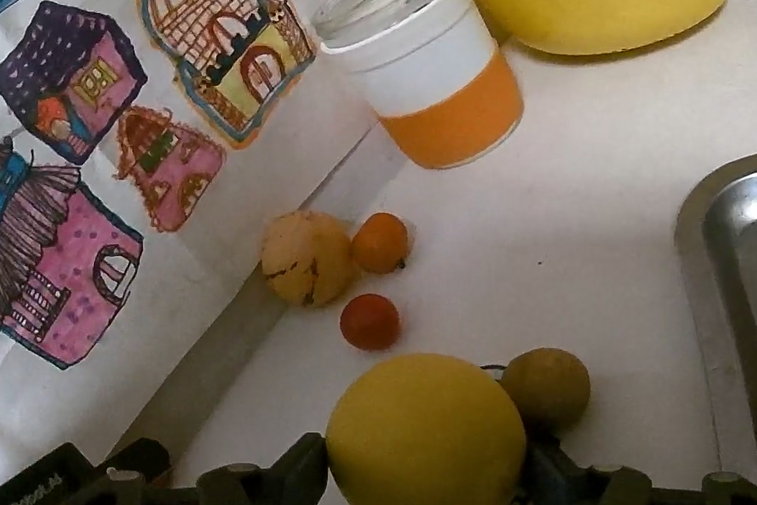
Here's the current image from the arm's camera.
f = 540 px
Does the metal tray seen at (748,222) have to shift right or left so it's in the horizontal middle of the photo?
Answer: left
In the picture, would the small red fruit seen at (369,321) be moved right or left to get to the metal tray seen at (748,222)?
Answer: right
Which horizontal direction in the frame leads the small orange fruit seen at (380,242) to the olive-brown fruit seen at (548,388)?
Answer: right
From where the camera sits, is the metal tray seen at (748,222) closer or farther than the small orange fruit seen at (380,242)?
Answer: closer
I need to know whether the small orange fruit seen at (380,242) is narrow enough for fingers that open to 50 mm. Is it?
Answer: yep
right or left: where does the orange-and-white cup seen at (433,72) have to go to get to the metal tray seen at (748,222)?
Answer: right
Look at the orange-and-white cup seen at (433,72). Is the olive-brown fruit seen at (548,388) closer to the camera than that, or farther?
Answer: closer
